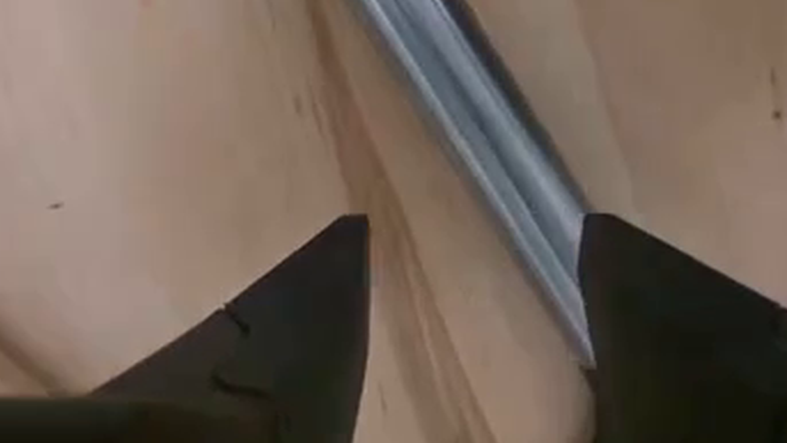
<question>Which way should you move, and how far in each direction, so you point directly at the steel shaft at <434, 65> in mm? Number only. Use signs: + is right and down.</question>
<answer>(-7, -18)</answer>
<question>How far does the arm still need to advance before the fingertips are even with the steel shaft at <434, 65> in mm? Number only.</question>
<answer>29</answer>
